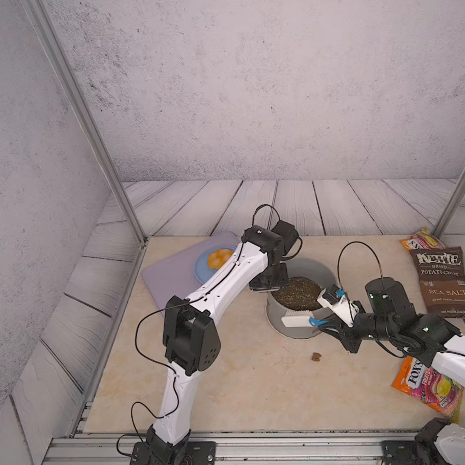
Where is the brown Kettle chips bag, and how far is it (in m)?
(447, 295), 1.030 m
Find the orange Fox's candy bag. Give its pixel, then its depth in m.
(423, 240), 1.175 m
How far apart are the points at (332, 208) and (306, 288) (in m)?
0.364
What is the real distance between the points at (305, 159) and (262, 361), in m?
0.652
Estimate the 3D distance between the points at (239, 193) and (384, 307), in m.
0.716
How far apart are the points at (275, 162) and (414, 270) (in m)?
0.619
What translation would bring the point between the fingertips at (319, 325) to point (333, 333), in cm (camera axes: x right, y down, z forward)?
2.9, 1.3, -3.0
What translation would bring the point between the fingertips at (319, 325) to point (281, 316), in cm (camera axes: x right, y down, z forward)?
-9.0, -0.8, 7.0
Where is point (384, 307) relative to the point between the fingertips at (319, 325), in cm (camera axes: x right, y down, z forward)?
9.1, -7.2, -18.0
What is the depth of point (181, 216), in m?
1.194
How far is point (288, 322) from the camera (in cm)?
81.6
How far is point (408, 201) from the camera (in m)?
1.149
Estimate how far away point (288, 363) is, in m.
0.908
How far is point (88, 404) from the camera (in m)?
0.851
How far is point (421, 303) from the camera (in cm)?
103.8
